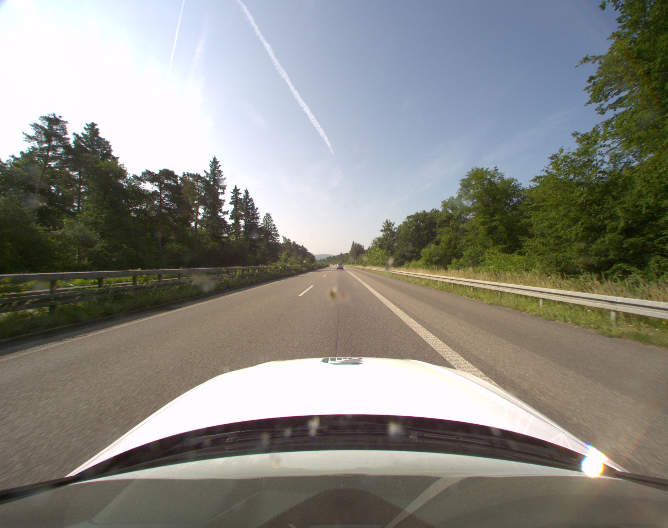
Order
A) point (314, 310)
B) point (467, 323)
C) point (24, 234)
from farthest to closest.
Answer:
1. point (24, 234)
2. point (314, 310)
3. point (467, 323)

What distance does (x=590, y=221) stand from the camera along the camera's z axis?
16.5 m

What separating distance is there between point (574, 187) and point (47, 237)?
5190cm

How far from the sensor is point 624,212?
15405 mm

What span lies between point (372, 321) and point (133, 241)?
46.0 meters

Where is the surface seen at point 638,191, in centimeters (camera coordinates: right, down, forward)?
(1826, -425, 1522)

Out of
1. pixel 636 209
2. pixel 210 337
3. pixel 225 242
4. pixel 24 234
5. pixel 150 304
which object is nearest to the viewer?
pixel 210 337

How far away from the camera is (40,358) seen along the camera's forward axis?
4.24 m

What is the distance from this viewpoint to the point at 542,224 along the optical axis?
18.4 meters

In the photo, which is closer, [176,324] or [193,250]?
[176,324]

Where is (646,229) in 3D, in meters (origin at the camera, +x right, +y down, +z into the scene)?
(18.91, -2.02, 15.36)

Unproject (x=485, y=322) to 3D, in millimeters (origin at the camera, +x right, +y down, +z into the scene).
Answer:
(3726, 1508, 6333)

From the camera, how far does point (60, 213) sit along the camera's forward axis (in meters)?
48.5

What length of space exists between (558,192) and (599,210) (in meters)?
3.26

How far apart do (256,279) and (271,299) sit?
9.75 metres

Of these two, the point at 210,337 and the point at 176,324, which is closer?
the point at 210,337

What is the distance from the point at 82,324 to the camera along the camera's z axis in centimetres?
639

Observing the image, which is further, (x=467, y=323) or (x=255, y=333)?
(x=467, y=323)

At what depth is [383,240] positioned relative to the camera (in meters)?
79.4

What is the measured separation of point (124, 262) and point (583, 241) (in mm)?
52350

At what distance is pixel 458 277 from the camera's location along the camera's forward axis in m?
14.2

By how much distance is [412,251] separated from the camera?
70.7 metres

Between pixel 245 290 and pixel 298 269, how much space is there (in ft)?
83.4
